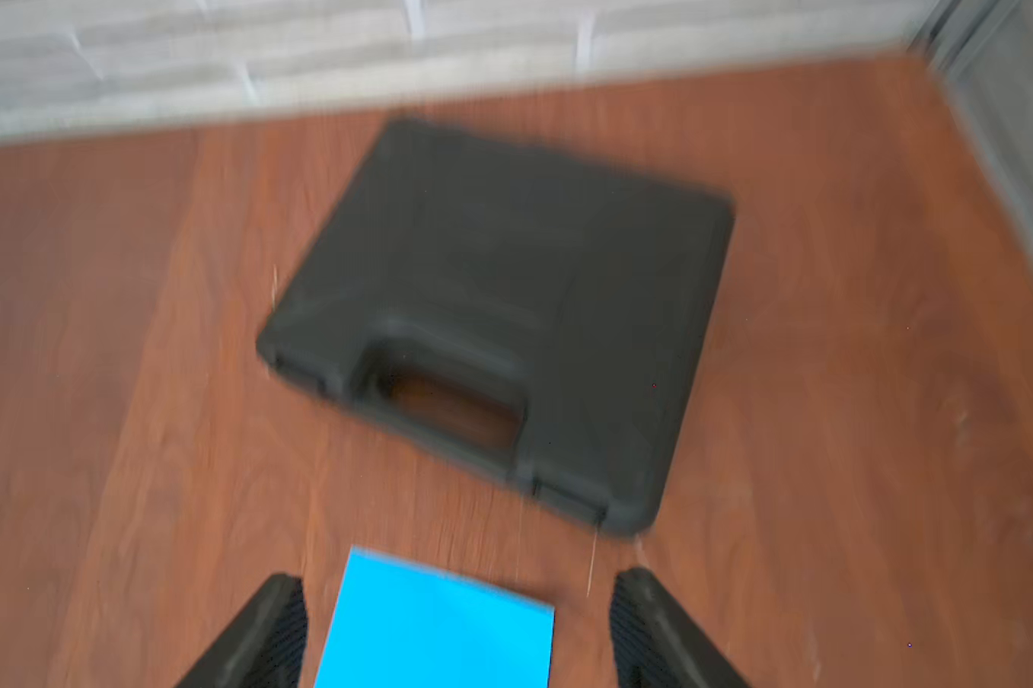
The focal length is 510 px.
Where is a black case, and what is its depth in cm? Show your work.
Position in the image: (513, 269)
Opposite edges: (301, 265), (693, 372)
Apparent span = sqrt((693 - 301)^2 + (372 - 265)^2) = 406 px
Actual span: about 22.9 cm
Depth = focal length * actual span / apparent span = 510 * 22.9 / 406 = 28.8 cm
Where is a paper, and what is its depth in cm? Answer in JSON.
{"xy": [437, 650], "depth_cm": 27.2}
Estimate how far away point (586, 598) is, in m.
0.276
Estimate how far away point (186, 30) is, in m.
0.438
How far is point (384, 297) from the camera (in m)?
0.297
